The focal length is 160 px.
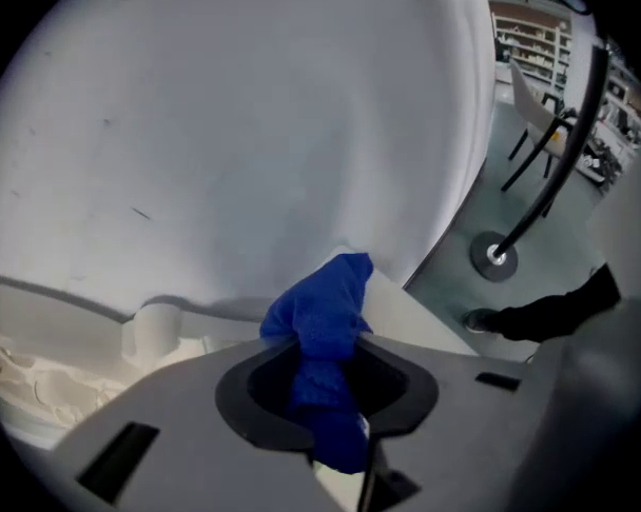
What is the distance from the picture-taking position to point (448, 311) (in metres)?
0.64

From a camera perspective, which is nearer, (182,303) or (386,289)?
(182,303)

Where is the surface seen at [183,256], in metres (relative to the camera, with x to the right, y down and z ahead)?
(-0.092, 0.001, 0.089)

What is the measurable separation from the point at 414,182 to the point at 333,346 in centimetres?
27.2

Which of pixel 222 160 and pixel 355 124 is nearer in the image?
pixel 222 160

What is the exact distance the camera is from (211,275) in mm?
109

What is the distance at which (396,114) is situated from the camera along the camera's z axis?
0.13m

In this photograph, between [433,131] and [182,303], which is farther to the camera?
[433,131]

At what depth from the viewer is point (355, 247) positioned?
0.22 meters

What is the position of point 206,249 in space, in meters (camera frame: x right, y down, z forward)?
(-0.079, -0.005, 0.097)

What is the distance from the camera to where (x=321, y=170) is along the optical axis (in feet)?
0.39

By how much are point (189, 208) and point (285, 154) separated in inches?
2.78

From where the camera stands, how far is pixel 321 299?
0.10 meters

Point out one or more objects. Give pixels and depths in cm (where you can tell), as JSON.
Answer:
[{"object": "blue cloth", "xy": [328, 299], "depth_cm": 9.9}, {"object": "dark shoe", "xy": [478, 320]}]

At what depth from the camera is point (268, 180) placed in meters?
0.10

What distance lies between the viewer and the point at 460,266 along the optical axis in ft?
2.22

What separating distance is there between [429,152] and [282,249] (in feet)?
0.94

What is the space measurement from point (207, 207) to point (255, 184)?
3.4cm
